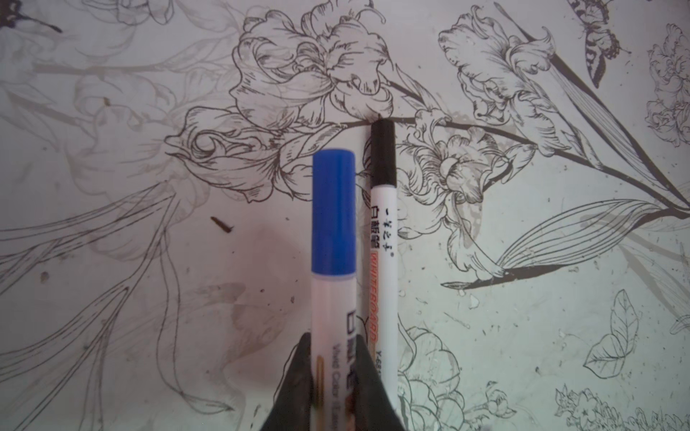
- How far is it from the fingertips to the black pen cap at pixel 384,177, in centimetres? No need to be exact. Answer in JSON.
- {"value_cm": 8}
